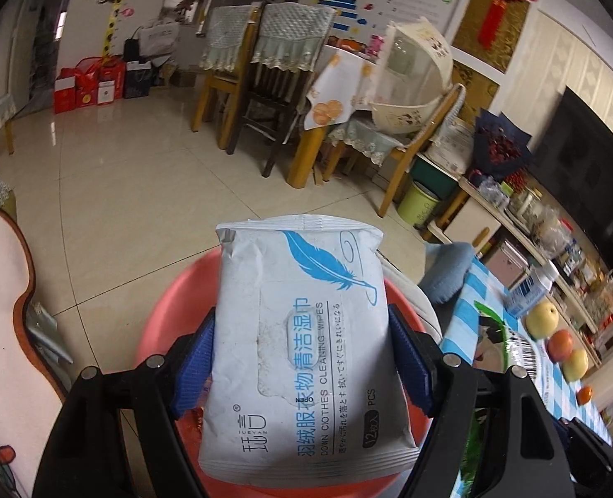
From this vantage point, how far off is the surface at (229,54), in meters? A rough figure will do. 1.03 m.
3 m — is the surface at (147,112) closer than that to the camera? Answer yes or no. Yes
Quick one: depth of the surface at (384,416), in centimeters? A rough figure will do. The depth is 8 cm.
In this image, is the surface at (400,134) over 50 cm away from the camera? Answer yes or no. Yes
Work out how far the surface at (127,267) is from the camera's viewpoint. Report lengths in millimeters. It's about 672 mm away.
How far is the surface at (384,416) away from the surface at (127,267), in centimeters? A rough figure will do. I'd say 85 cm.
